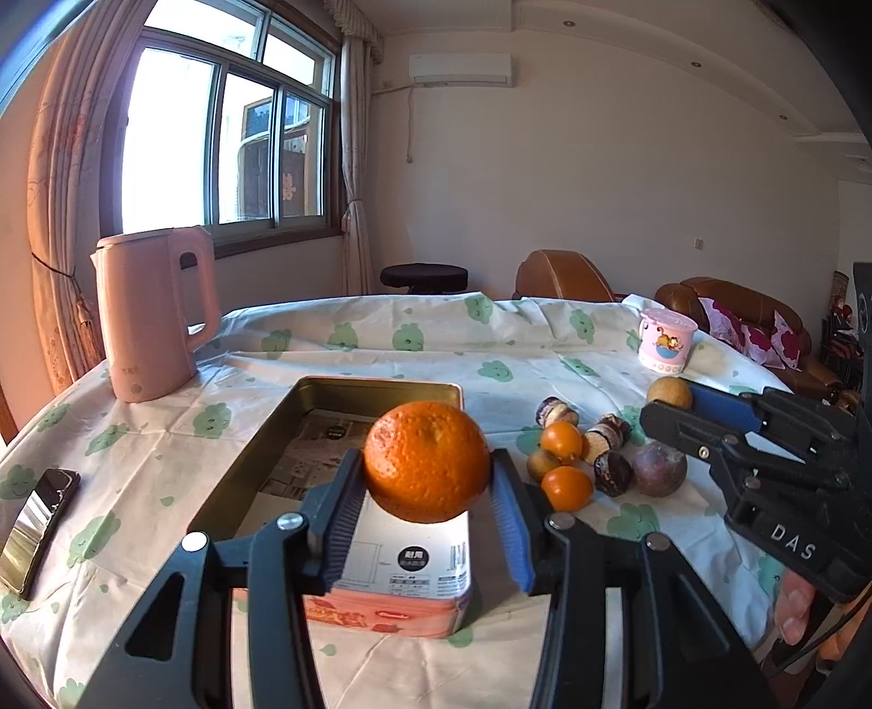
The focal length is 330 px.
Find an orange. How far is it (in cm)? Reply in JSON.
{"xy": [425, 451], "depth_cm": 10.2}
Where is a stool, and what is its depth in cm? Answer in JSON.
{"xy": [425, 279], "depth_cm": 205.7}
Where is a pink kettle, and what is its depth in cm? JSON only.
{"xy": [150, 346], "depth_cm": 30.8}
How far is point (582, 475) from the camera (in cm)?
20.8
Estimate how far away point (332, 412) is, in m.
0.309
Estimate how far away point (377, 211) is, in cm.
240.9
